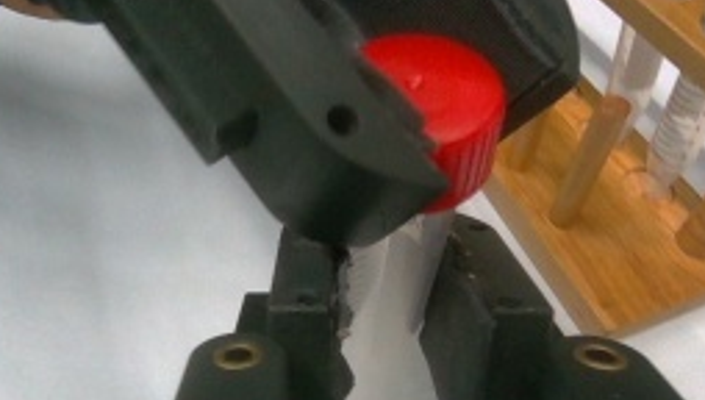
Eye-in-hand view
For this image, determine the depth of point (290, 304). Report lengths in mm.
About 74mm

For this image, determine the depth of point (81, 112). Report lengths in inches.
About 11.0in

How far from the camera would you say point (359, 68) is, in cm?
About 6.5cm

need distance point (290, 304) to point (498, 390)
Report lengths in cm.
About 2.8cm

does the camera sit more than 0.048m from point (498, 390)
Yep

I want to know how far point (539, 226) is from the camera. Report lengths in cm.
About 22.5cm

